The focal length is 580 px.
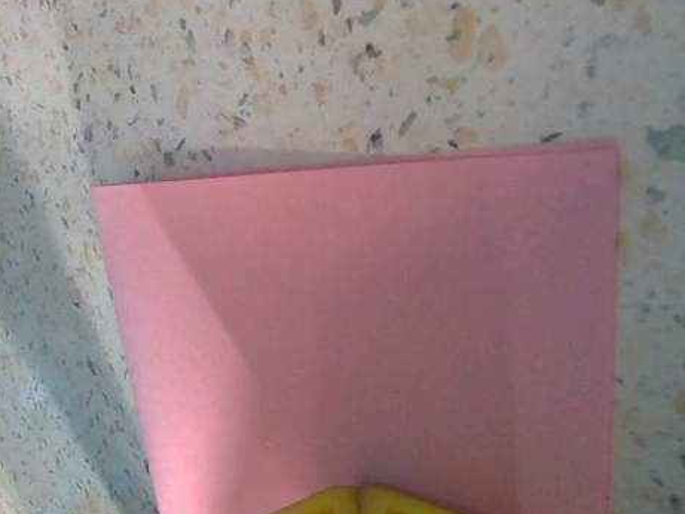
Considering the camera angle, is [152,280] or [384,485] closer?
[384,485]

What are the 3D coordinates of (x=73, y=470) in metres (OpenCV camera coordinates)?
(-0.080, 0.064, 0.169)

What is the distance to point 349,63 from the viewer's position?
78 mm

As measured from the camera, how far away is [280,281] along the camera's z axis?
94 millimetres

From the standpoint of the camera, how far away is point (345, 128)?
0.08 metres

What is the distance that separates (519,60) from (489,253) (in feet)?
0.07

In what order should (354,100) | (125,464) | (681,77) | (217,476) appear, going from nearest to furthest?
(681,77) < (354,100) < (217,476) < (125,464)

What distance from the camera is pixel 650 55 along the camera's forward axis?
55mm

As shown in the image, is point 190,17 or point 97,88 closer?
point 190,17

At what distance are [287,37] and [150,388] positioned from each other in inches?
3.20

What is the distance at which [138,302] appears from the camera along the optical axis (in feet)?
0.40

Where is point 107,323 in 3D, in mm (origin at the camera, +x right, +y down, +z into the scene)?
(-55, 16, 137)

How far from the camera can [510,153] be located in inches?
2.59

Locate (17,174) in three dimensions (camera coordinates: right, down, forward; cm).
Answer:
(-8.5, -2.1, 15.4)

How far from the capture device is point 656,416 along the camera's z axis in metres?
0.06

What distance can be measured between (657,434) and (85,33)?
0.398ft

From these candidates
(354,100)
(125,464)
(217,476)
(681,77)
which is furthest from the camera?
(125,464)

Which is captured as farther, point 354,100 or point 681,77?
point 354,100

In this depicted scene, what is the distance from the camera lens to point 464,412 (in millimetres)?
76

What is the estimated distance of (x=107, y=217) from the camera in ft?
0.40

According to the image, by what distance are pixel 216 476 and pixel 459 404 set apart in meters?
0.06
